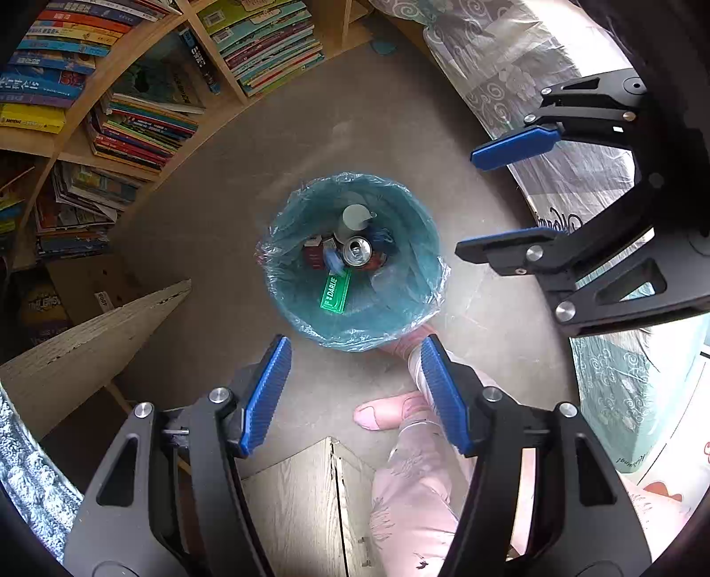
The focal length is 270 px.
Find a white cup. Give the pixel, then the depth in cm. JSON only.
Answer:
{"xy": [353, 218], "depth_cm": 49.3}

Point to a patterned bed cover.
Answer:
(533, 67)

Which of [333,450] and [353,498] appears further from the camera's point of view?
[333,450]

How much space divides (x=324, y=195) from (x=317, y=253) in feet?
0.56

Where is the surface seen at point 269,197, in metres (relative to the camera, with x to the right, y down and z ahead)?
(-0.200, -0.184, 0.586)

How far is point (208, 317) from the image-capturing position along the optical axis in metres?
0.60

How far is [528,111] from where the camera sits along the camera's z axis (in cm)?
35.0

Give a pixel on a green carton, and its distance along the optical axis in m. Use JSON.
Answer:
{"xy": [336, 293], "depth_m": 0.498}

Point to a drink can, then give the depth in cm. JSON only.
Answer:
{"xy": [357, 252], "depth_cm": 48.2}

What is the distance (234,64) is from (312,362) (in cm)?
69.6

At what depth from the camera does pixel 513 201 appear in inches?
25.50

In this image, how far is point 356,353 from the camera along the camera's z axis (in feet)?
2.16

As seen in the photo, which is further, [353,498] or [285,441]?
[285,441]

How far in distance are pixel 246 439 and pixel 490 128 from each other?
2.068 ft

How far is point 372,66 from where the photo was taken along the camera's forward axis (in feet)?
1.82

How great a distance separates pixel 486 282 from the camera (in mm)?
670

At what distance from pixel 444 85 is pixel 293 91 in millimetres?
401

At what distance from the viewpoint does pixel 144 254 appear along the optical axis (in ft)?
1.82

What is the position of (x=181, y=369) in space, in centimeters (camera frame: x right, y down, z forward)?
(-48.1, 25.1, 60.8)

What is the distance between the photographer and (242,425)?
0.211 feet

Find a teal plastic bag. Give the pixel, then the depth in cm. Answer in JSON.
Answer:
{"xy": [284, 284], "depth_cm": 36.9}

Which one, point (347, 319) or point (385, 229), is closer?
point (347, 319)

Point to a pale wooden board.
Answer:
[89,337]
